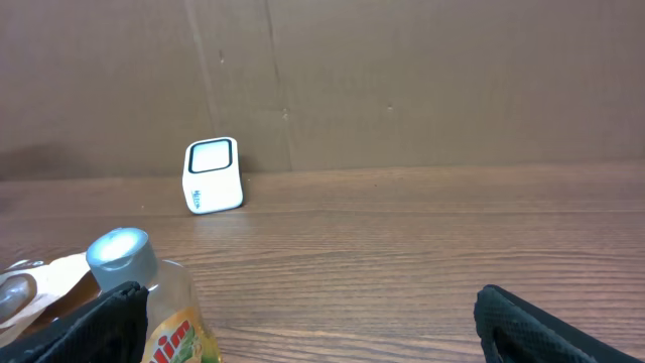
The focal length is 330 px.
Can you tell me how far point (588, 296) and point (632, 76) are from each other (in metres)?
0.386

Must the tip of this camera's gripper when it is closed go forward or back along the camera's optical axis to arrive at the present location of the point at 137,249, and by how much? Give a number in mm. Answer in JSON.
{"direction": "forward", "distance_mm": 83}

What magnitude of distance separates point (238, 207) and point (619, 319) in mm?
480

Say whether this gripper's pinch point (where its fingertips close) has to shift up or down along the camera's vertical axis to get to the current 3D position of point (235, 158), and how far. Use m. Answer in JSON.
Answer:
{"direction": "up", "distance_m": 0.071}

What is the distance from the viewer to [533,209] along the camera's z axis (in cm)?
44.7

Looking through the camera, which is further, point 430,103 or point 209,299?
point 430,103

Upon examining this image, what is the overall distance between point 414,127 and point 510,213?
0.698 feet

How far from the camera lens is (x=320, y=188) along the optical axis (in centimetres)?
57.7

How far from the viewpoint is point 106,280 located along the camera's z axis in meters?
0.172

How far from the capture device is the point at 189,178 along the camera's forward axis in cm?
51.4

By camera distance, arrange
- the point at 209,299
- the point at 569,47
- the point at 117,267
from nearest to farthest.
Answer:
the point at 117,267 < the point at 209,299 < the point at 569,47

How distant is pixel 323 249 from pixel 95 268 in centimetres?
27.8

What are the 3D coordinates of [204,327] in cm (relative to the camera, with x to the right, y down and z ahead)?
(-8.1, 10.3, 22.8)

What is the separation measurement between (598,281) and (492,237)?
106mm

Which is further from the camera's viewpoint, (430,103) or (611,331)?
(430,103)

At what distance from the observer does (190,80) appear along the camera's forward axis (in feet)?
2.006

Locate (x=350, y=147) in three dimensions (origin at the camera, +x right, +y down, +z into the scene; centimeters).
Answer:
(5.8, -6.1, 61.5)

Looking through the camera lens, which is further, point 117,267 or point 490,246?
point 490,246

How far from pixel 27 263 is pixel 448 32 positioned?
704 millimetres

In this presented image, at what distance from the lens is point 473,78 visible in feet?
1.724

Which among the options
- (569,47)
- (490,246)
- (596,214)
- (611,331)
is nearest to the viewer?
(611,331)

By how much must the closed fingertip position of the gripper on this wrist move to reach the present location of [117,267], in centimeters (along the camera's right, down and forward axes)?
(-10.6, 1.1, 7.6)

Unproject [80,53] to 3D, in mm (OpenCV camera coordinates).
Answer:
(-465, -245, 629)

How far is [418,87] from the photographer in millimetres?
546

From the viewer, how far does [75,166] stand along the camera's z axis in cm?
75.8

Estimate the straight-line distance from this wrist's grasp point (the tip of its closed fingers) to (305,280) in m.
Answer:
0.284

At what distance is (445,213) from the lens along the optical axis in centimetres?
46.2
